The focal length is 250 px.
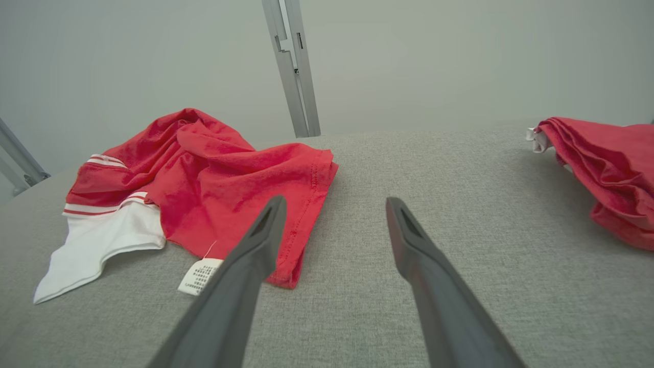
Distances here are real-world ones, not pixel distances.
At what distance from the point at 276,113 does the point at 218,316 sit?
27.18 inches

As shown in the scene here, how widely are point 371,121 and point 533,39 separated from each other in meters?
0.402

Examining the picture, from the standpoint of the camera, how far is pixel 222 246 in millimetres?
208

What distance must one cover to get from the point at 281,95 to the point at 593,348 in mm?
687

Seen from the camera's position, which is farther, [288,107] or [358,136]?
[288,107]

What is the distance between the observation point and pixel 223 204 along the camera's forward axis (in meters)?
0.251

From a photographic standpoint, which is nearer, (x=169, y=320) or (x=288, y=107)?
(x=169, y=320)

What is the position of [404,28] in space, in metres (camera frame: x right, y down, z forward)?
(0.174, -0.348, 0.560)

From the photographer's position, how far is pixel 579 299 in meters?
0.152

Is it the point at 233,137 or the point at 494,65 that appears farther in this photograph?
the point at 494,65

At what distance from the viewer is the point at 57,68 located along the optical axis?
0.668 metres

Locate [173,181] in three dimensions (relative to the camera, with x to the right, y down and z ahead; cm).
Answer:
(-16.0, -0.2, 26.0)

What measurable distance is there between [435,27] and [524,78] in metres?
0.257

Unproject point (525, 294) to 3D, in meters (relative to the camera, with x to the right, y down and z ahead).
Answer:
(0.129, 0.073, 0.160)

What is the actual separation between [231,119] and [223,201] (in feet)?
1.767

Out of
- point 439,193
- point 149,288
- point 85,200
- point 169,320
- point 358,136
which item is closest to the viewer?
point 169,320

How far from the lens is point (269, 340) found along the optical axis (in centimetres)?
16.2

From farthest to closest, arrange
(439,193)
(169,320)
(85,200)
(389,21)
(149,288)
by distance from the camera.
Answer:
(389,21) > (85,200) > (439,193) > (149,288) > (169,320)

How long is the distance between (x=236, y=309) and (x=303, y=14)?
65.1 cm

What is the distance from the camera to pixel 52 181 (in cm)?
43.7

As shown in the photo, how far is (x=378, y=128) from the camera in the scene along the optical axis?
70.2 centimetres

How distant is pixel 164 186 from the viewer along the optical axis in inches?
9.98

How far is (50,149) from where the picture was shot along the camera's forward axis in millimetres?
832
